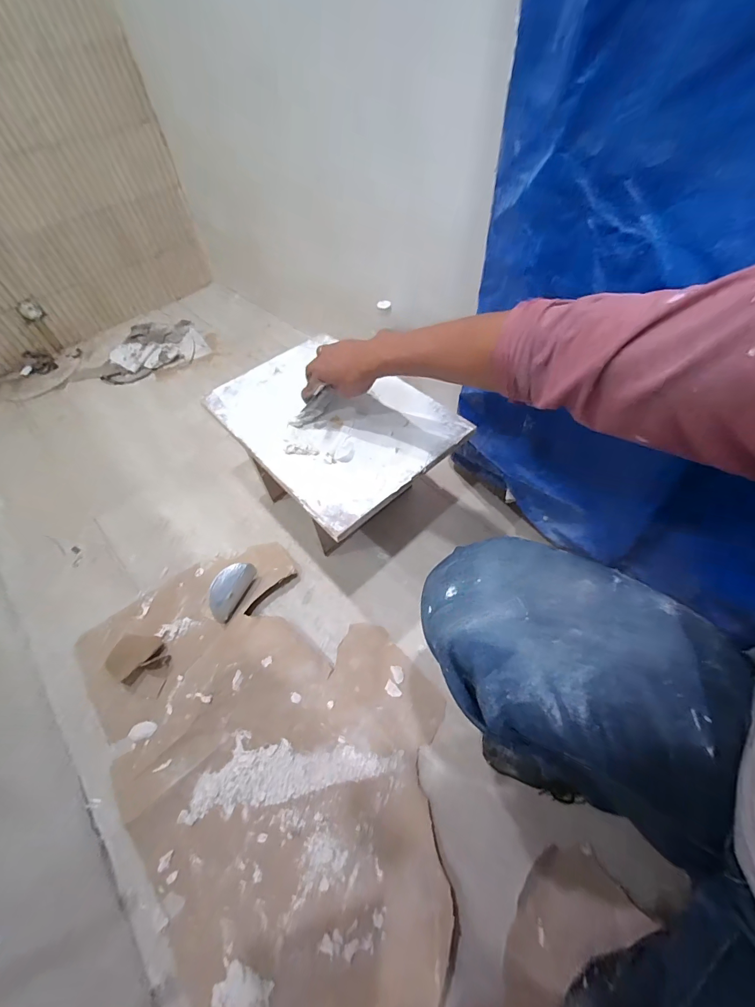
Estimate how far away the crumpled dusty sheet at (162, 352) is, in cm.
124.8
